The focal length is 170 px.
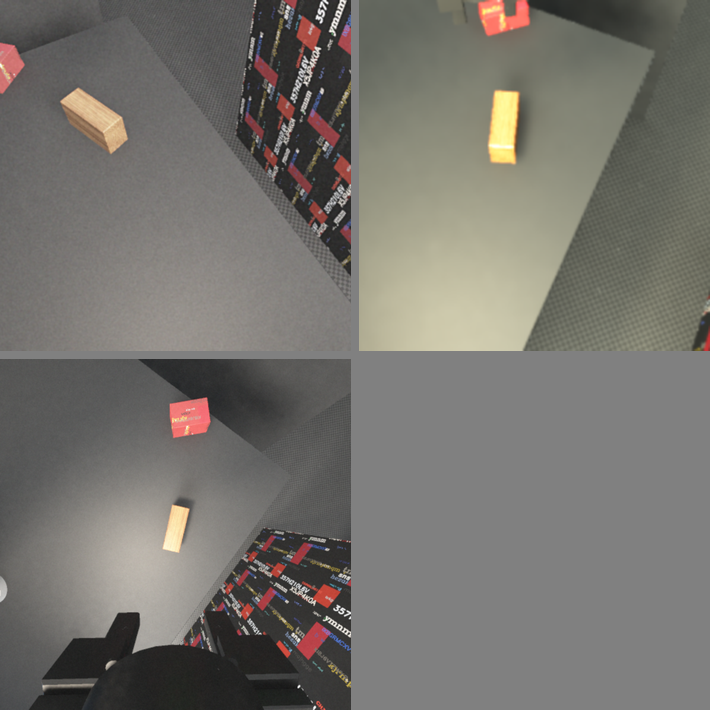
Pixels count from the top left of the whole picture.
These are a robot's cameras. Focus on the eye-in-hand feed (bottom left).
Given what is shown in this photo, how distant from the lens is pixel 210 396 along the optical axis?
694 millimetres

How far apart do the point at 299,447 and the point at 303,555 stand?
723 mm

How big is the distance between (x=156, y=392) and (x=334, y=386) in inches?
17.45

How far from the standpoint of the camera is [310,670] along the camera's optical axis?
449 millimetres

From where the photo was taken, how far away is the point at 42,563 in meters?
0.418

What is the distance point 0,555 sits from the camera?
0.413 m

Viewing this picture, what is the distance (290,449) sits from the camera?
100.9cm

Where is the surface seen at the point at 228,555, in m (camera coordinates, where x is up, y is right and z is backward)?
(-0.053, 0.133, -0.428)

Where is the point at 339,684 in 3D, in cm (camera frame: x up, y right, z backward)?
(-34.5, 37.6, -38.8)

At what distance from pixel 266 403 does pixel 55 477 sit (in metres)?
0.691

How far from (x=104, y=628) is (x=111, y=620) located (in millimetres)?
27

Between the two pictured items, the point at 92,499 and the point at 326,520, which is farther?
the point at 326,520

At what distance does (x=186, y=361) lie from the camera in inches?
24.11

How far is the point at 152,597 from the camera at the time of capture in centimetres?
43.7

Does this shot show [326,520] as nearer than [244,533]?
No

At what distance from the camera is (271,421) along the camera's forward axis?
2.053ft

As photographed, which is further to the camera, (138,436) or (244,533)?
(244,533)
